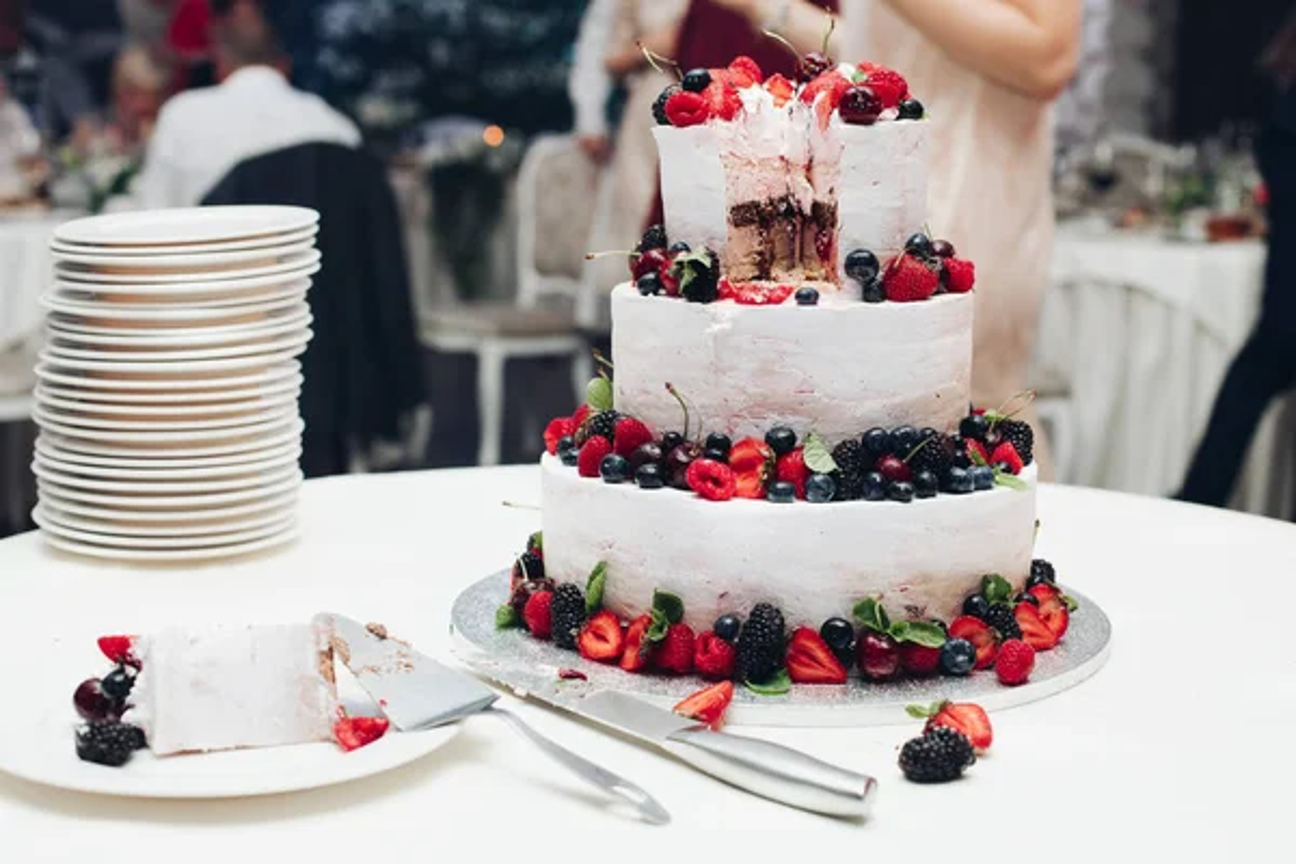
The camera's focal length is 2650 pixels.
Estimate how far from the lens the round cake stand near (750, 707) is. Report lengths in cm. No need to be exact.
That's 142 centimetres.
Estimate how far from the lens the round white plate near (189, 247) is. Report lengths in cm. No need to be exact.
That's 177 centimetres.
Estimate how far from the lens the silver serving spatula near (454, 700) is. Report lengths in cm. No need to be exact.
That's 139 centimetres.
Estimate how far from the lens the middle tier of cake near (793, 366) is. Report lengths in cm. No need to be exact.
That's 153 centimetres.
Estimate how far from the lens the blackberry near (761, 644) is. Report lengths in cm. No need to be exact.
That's 146 centimetres.
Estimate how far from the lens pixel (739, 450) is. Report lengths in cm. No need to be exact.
That's 151 centimetres.
